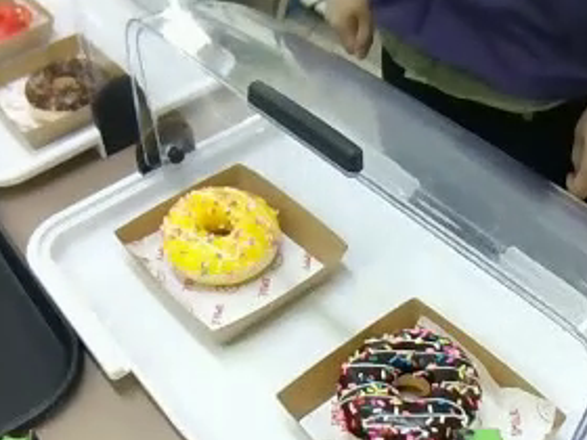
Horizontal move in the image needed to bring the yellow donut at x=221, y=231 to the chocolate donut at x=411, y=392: right.
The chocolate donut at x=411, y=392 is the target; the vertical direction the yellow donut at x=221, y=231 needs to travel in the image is down.
